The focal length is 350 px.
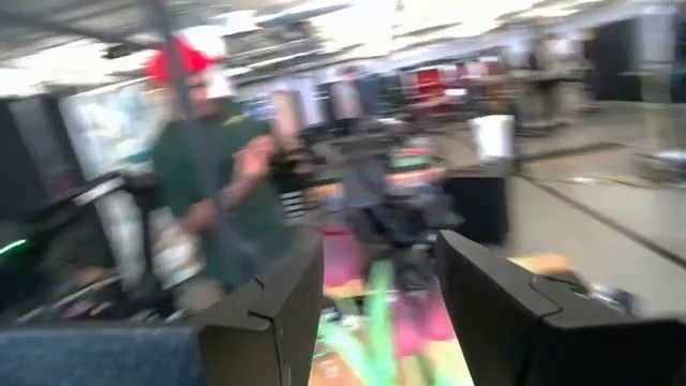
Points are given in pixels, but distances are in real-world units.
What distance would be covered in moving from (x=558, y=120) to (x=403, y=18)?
8.512 feet

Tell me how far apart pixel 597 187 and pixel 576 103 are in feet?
6.358

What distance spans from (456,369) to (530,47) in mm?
5003

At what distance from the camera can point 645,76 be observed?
13.727ft

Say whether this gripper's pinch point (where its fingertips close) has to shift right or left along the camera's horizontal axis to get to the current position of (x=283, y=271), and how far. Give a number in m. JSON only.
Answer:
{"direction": "left", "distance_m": 0.023}

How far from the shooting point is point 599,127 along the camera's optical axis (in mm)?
4768

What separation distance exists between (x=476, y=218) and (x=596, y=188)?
1591mm

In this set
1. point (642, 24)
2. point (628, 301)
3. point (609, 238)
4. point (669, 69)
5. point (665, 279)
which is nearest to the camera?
point (628, 301)

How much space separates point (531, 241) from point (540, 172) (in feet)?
6.058

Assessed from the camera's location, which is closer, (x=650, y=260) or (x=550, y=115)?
(x=650, y=260)

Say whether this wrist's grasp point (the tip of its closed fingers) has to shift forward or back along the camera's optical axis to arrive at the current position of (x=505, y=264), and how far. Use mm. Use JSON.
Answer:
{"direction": "back", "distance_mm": 30}

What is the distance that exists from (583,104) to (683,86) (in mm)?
1795

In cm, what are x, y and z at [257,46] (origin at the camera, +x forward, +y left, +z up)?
(431.9, 104.6, 178.9)

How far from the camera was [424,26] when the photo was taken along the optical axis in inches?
173.50

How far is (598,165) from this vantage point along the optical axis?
3896 mm

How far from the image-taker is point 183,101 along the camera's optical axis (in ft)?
2.338

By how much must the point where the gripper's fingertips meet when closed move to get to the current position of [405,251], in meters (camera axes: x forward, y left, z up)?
(0.357, -0.075, -0.064)

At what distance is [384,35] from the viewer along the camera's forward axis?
14.504ft

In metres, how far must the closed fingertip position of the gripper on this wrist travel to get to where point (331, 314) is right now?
0.743

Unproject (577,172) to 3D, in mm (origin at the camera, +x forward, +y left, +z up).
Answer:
(3863, -2646, 200)

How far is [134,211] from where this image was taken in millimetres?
824

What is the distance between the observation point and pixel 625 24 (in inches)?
164.48

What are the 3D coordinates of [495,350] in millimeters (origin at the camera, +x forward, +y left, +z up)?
(72, -32, -33)

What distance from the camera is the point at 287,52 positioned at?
172.01 inches

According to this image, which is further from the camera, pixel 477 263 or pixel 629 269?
pixel 629 269

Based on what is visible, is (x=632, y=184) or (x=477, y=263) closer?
(x=477, y=263)

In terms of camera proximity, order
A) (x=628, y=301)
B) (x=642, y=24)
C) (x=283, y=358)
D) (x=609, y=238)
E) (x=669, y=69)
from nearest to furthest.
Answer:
(x=283, y=358), (x=628, y=301), (x=609, y=238), (x=669, y=69), (x=642, y=24)
